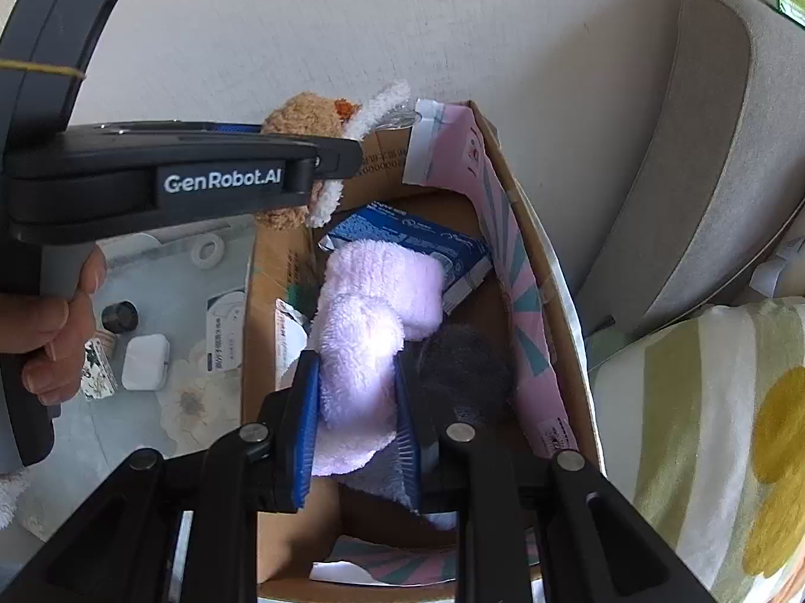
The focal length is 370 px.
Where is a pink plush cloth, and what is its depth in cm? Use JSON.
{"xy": [397, 274], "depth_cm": 21.9}
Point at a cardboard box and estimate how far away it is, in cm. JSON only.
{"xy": [287, 269], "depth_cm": 25.1}
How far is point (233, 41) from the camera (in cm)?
24.1
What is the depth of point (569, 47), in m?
0.208
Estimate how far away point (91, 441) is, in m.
0.294
